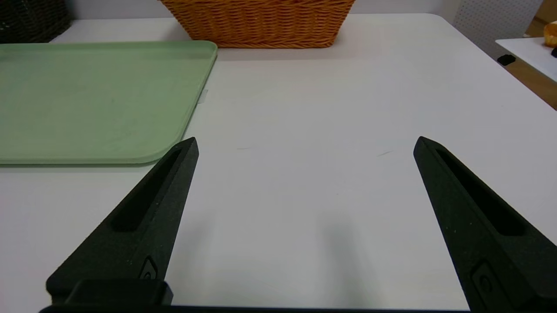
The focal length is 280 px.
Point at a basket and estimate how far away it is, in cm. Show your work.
Pixel: (235, 23)
Edge pixels: (180, 24), (341, 24)
Size in pixels = 341 - 180 = 161 px
True size: about 23.6 cm
Depth = focal length * true size / size in pixels = 280 * 23.6 / 161 = 41.0 cm
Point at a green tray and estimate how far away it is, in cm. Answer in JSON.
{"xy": [99, 98], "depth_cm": 33.3}
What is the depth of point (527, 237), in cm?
7.6
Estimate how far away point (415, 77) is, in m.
0.37
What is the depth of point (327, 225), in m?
0.20
